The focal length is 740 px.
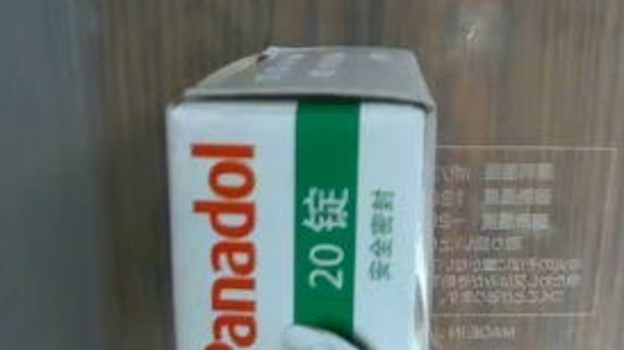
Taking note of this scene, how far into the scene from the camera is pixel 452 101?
118mm

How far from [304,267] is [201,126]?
0.017 meters

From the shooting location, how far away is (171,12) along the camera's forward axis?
4.54 inches

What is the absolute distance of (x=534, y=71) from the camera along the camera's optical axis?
4.59 inches

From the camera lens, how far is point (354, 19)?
115 mm

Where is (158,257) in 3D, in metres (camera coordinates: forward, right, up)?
(0.126, -0.026, -0.014)

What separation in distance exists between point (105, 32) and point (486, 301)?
0.252ft

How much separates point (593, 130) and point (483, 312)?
36 millimetres

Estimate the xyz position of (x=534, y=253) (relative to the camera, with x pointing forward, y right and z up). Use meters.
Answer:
(0.124, 0.038, -0.013)

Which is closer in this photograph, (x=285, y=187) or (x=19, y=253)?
(x=285, y=187)

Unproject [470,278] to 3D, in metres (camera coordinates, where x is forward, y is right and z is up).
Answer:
(0.126, 0.027, -0.018)

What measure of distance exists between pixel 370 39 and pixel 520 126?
0.028 meters

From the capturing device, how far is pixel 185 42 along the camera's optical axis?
11.7 cm

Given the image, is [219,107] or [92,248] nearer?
[219,107]

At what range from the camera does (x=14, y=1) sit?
11.6 cm

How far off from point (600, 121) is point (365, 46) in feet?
0.131

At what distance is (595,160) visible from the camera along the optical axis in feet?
0.394

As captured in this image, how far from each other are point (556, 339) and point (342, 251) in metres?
0.074

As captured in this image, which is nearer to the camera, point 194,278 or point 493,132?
point 194,278

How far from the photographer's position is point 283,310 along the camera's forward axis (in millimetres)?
72

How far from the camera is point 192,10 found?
0.115 meters
